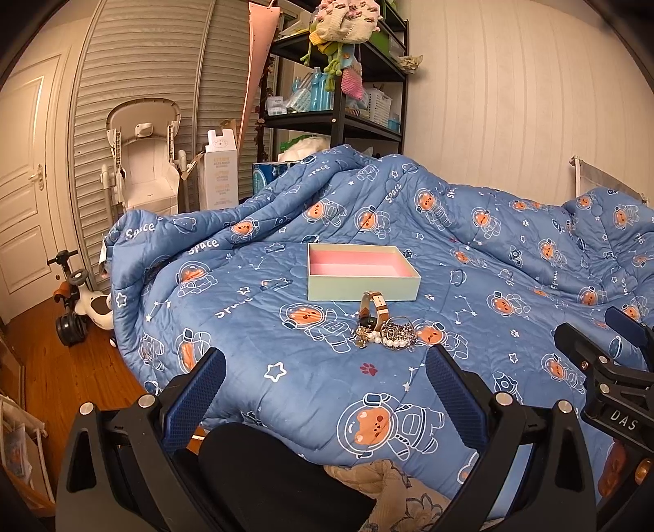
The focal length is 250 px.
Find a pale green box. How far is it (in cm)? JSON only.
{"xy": [341, 287], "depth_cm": 41.4}
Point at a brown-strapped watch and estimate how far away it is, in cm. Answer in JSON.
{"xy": [368, 296], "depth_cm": 36.9}
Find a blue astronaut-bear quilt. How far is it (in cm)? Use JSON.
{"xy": [507, 268], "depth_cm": 59.5}
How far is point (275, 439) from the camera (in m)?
0.238
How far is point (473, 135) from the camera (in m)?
1.151
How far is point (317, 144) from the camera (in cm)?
97.9
